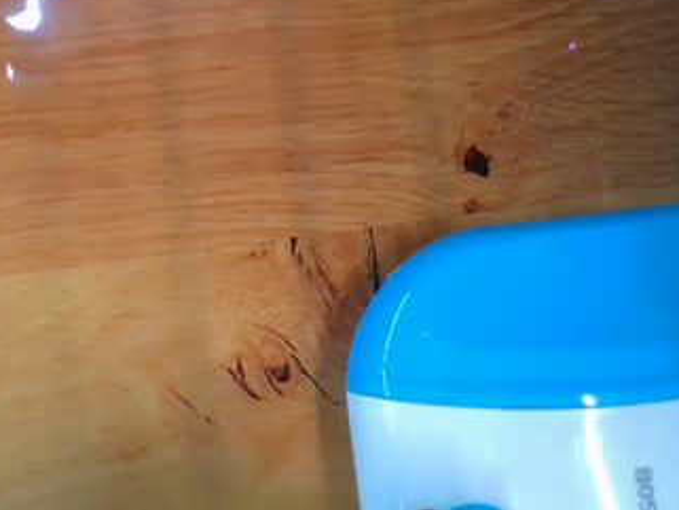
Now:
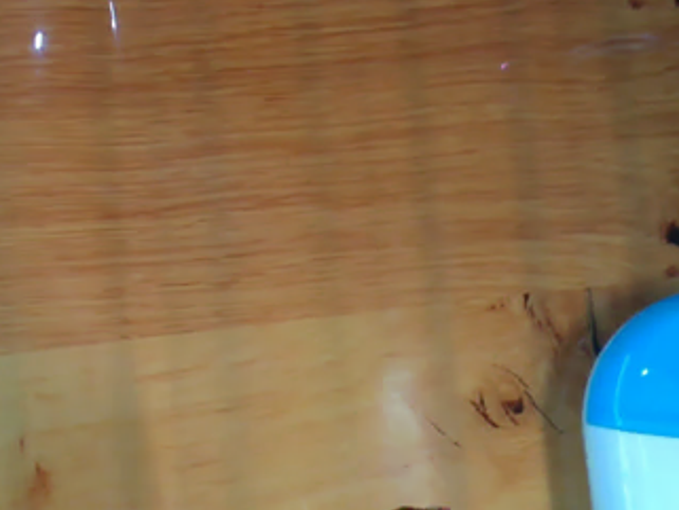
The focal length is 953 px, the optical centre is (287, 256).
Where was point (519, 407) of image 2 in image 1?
[285, 374]
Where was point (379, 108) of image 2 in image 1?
[110, 18]
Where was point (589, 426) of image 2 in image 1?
[352, 395]
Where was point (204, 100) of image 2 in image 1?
out of view
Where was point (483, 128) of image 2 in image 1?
[237, 37]
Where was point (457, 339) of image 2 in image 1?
[208, 295]
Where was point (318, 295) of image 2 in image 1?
[37, 245]
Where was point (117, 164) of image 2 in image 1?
out of view
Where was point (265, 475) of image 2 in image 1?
out of view
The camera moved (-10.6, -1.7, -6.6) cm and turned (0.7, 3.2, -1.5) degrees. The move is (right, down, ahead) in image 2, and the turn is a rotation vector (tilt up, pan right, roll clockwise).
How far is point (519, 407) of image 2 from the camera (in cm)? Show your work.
Same point in image 1: (285, 374)
Lens distortion: small
Without the rotation = (285, 374) rotated by (-0.7, -3.2, 1.5) degrees = (228, 385)
Shift in x = 228 - 519 = -291 px
Pixels from centre = 228 - 287 = -59 px
Depth = (focal length * move right - pixels from centre * move ahead) / shift = (953 * (-10.6) - (-59) * (-6.6)) / (-291) = (-10101.8 - 389.4) / (-291) = -10491.2 / (-291) = 36.1 cm
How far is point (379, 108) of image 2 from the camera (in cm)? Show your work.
Same point in image 1: (110, 18)
Lens distortion: small
Without the rotation = (110, 18) rotated by (-0.7, -3.2, 1.5) degrees = (61, 22)
Shift in x = 61 - 379 = -318 px
Pixels from centre = 61 - 287 = -226 px
Depth = (focal length * move right - pixels from centre * move ahead) / shift = (953 * (-10.6) - (-226) * (-6.6)) / (-318) = (-10101.8 - 1491.6) / (-318) = -11593.4 / (-318) = 36.5 cm
